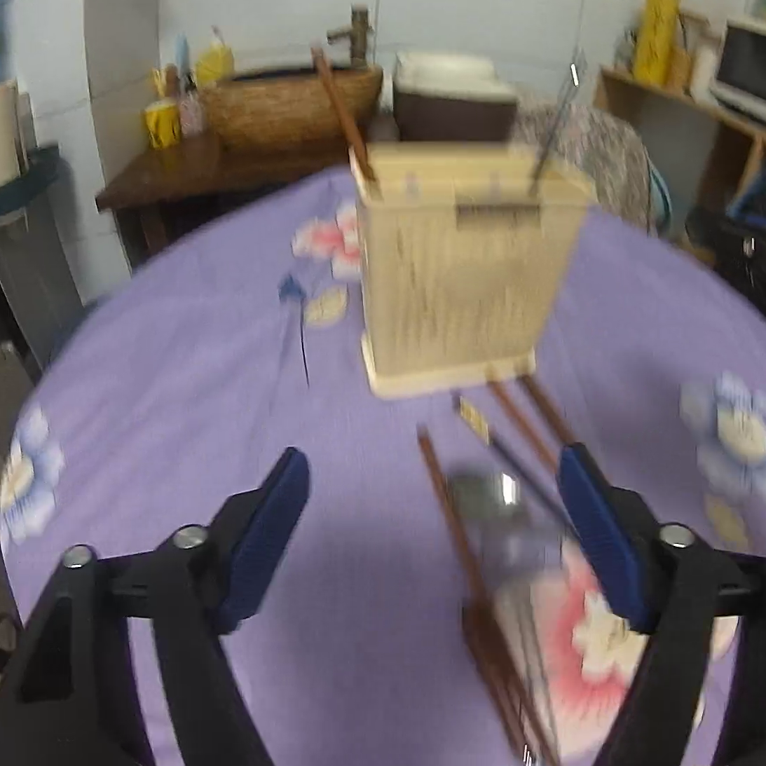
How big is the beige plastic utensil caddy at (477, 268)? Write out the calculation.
True size ≈ 17.3 cm
Edges: (471, 146), (484, 381)
Apparent size = √((484 - 471)² + (381 - 146)²) = 235 px
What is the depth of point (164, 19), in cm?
71.3
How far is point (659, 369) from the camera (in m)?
0.351
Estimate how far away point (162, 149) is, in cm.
78.0
